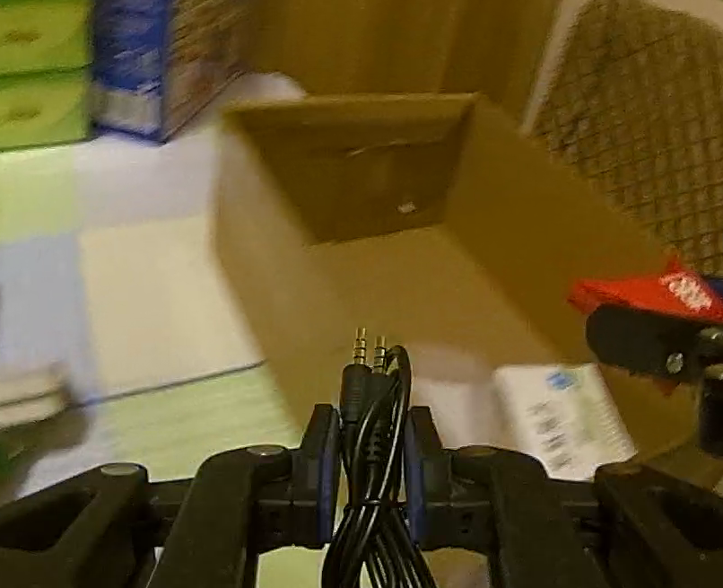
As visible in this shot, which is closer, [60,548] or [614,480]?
[60,548]

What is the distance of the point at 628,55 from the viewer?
0.81m

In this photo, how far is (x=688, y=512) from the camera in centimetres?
8.2

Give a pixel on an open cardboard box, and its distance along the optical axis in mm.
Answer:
[434, 189], 556 mm

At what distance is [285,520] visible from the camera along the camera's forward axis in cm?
10.0

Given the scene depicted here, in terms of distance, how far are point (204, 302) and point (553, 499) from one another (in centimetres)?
40.1

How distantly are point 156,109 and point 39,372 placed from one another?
0.34 metres

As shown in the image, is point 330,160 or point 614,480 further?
point 330,160

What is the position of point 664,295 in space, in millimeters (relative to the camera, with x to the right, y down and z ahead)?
(97, 1, 200)

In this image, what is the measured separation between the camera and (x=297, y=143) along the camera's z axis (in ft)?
1.52

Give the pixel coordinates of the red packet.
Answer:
(648, 289)

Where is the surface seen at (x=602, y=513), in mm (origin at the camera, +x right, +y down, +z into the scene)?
(35, 32, 90)

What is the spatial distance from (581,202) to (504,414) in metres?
0.15

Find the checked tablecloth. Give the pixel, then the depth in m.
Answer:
[118, 262], 0.475 m

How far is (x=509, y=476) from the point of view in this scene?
9.7 centimetres

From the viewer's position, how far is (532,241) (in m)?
0.48

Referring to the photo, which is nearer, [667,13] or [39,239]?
[39,239]

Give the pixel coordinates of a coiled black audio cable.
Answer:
(376,459)

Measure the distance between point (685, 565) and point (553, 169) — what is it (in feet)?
1.36

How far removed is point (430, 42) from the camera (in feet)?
2.91

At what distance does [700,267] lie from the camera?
756 mm
